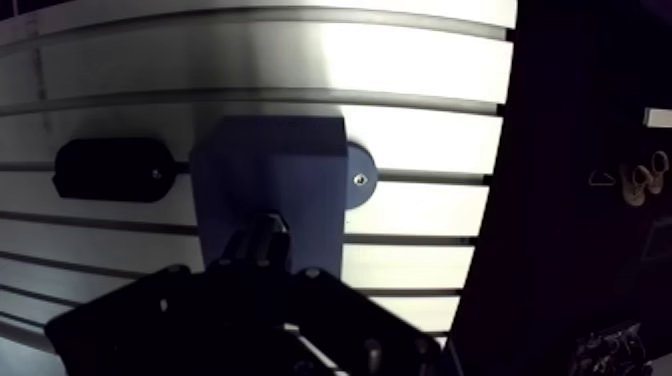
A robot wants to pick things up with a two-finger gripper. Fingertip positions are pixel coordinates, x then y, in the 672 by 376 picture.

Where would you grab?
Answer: [[97, 110], [120, 220]]

